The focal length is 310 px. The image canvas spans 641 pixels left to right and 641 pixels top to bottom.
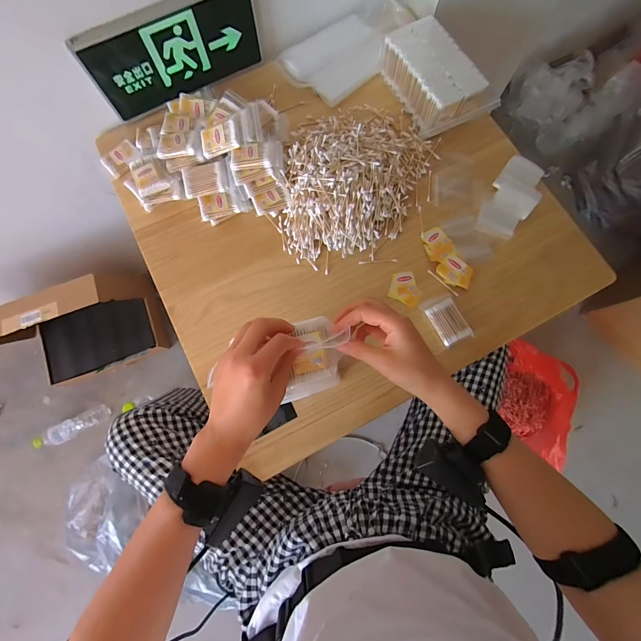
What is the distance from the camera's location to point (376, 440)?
3.434 ft

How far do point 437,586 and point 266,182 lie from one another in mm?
628

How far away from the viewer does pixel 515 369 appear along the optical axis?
1.073 meters

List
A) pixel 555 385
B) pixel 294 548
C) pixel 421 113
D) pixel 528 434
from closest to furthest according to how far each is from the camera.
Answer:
pixel 294 548, pixel 421 113, pixel 555 385, pixel 528 434

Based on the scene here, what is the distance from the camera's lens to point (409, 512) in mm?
409

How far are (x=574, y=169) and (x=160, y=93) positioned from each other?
158.2 centimetres

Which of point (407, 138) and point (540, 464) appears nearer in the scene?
point (540, 464)

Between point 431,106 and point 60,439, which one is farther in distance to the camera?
point 60,439

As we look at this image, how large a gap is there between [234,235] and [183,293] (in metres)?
0.151

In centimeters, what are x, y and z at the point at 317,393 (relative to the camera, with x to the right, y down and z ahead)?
(-0.6, 12.7, 54.2)

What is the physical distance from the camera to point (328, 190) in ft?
1.808

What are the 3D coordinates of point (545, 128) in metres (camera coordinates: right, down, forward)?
(0.929, -0.792, 1.278)

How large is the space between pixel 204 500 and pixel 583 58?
1936 mm

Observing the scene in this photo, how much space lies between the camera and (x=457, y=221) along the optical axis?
627mm

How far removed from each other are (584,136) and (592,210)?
1.022 ft

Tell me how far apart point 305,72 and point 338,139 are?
20.0cm

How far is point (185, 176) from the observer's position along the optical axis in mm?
562

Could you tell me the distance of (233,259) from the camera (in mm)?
607

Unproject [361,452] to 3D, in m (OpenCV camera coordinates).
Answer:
(0.136, 0.434, 1.015)

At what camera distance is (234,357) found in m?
0.300

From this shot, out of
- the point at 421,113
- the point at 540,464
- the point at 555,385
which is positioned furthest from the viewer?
the point at 555,385

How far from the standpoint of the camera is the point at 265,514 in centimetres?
49.5

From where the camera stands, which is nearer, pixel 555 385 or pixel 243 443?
pixel 243 443
